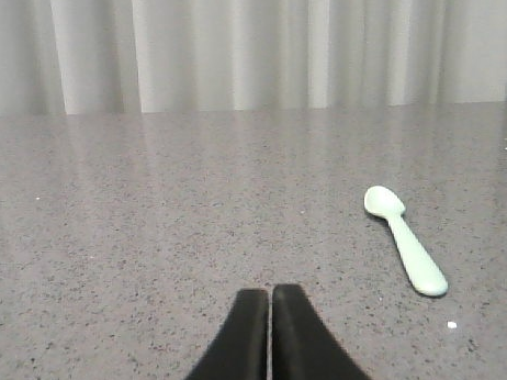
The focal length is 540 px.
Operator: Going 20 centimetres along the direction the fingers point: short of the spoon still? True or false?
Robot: True
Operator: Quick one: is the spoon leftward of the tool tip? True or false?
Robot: False
